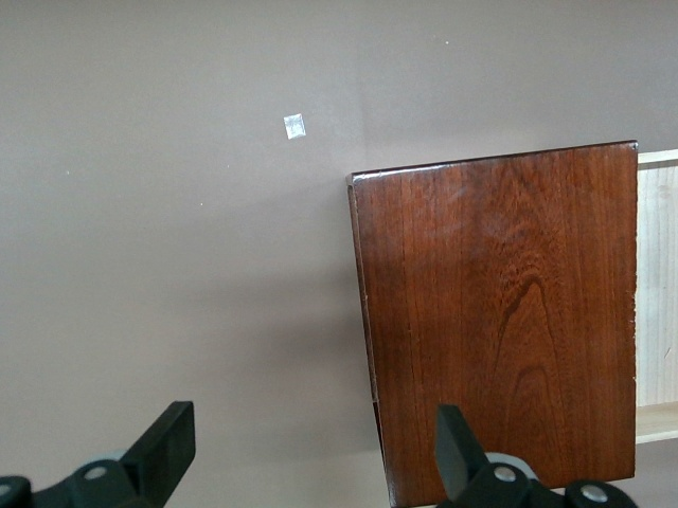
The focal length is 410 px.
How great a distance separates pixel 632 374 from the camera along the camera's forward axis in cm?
40.0

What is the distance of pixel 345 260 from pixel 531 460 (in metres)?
0.322

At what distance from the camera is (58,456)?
616 millimetres

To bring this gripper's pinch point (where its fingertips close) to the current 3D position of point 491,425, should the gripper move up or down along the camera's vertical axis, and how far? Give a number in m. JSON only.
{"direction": "down", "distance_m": 0.104}

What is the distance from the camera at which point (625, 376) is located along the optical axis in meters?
0.400

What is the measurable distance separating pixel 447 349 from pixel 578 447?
0.581 ft

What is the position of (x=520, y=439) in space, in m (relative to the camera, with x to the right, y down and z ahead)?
(0.179, 0.182, 0.409)

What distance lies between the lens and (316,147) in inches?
21.69

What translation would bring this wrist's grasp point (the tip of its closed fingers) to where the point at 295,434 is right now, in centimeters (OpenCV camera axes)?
(-6.2, 20.6, 46.0)

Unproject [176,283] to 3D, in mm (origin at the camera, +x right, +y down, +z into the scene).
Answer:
(-234, 35, 577)

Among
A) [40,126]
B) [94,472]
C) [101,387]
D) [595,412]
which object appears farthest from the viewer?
[101,387]

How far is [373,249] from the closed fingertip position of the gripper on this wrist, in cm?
22.0

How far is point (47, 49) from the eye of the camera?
1.700ft

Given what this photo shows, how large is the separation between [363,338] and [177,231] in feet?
0.994

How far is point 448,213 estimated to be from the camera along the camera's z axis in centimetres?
36.5

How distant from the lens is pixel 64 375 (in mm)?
595

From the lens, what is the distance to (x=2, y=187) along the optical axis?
1.793 feet

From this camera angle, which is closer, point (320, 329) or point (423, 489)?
point (423, 489)

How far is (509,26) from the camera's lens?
0.533 meters

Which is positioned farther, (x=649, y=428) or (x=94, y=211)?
(x=94, y=211)

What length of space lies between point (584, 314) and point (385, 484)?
0.430 meters

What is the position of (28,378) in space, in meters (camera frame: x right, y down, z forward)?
(-0.459, 0.175, 0.594)

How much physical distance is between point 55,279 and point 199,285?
0.201 metres

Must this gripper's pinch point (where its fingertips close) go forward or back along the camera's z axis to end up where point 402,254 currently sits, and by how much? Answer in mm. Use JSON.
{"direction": "forward", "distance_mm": 206}

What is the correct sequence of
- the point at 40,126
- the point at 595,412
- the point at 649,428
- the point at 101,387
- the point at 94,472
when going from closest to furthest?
1. the point at 94,472
2. the point at 595,412
3. the point at 649,428
4. the point at 40,126
5. the point at 101,387

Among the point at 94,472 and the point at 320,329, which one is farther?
the point at 320,329
